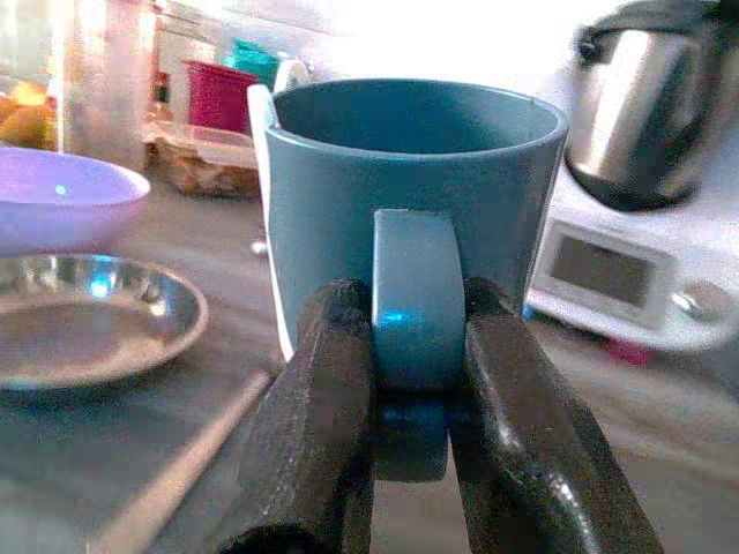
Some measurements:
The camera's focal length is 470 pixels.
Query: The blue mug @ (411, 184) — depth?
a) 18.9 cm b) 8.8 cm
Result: b) 8.8 cm
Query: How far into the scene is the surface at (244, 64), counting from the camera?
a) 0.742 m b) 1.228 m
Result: a) 0.742 m
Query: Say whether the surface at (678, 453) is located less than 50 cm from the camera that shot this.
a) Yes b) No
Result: a) Yes
